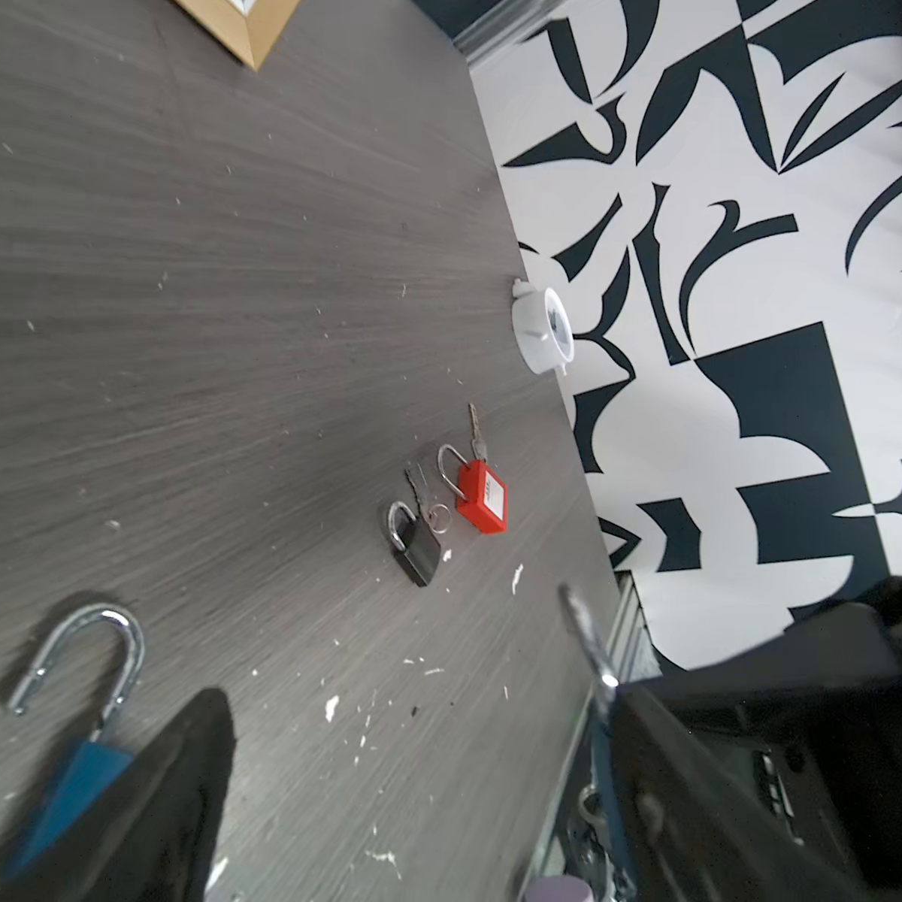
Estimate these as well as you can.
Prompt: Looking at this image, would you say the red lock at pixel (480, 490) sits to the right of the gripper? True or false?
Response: true

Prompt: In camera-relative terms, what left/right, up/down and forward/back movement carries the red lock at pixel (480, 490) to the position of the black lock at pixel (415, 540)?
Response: left by 4.9 centimeters, then down by 2.2 centimeters, then back by 6.7 centimeters

